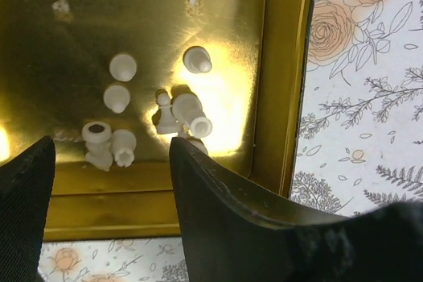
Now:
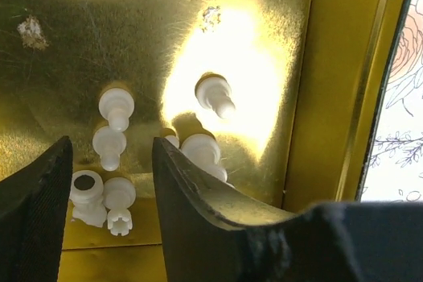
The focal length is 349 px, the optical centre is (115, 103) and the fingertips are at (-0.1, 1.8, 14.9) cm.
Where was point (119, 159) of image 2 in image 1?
[124, 111]
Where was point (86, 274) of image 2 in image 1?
[91, 216]
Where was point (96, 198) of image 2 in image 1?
[105, 142]
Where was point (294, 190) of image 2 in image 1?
[261, 145]
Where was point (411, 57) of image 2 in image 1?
[344, 38]
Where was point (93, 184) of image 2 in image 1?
[104, 130]
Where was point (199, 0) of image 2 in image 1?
out of view
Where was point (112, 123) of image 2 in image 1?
[120, 81]
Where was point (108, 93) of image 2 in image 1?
[117, 56]
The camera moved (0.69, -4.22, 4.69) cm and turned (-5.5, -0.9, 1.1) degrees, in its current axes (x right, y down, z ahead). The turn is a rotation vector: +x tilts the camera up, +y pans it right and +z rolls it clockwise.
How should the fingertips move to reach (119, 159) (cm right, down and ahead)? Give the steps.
In image 1: (124, 111)
Lens distortion: small
Corrected for the turn = (124, 111) rotated by (5.5, 0.9, -1.1) degrees = (129, 77)
Disparity in y = 77 - 159 = -82 px
Pixels from centre = 77 - 103 = -26 px
Depth = (focal length × move down - pixels from centre × move ahead) / disparity = (349 × (-4.22) - (-26) × 4.69) / (-82) = (-1472.78 - (-121.94)) / (-82) = -1350.84 / (-82) = 16.5 cm
Right of the camera = (x - centre x) × depth / focal length = (119 - 115) × 16.5 / 349 = 0.2 cm
Down from the camera = (y - centre y) × depth / focal length = (159 - 103) × 16.5 / 349 = 2.6 cm
From the fingertips = (right, down, depth) - fingertips = (0.2, 2.6, 16.5) - (-0.1, 1.8, 14.9) = (0.3, 0.8, 1.6) cm
If I closed now, would that point be between the fingertips? maybe
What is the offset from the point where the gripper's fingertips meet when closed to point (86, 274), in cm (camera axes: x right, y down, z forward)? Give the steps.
In image 1: (91, 216)
Lens distortion: small
Corrected for the turn = (91, 216) rotated by (5.5, 0.9, -1.1) degrees = (99, 180)
Disparity in y = 180 - 274 = -94 px
Pixels from centre = 180 - 103 = 77 px
Depth = (focal length × move down - pixels from centre × move ahead) / disparity = (349 × (-4.22) - 77 × 4.69) / (-94) = (-1472.78 - 361.13) / (-94) = -1833.91 / (-94) = 19.5 cm
Right of the camera = (x - centre x) × depth / focal length = (86 - 115) × 19.5 / 349 = -1.6 cm
Down from the camera = (y - centre y) × depth / focal length = (274 - 103) × 19.5 / 349 = 9.6 cm
From the fingertips = (right, down, depth) - fingertips = (-1.6, 9.6, 19.5) - (-0.1, 1.8, 14.9) = (-1.5, 7.8, 4.6) cm
If I closed now, would that point be between the fingertips? no
